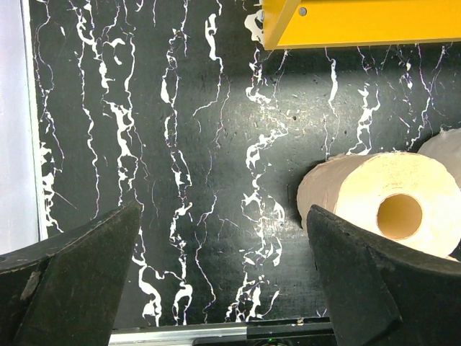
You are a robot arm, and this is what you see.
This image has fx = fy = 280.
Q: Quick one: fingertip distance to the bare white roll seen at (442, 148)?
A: around 29.4 centimeters
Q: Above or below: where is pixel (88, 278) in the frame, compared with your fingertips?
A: below
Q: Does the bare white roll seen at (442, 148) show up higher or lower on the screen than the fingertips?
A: higher
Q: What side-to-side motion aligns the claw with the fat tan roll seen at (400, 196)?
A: right: 15.4 centimeters
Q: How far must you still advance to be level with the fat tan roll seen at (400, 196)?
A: around 6.2 centimeters
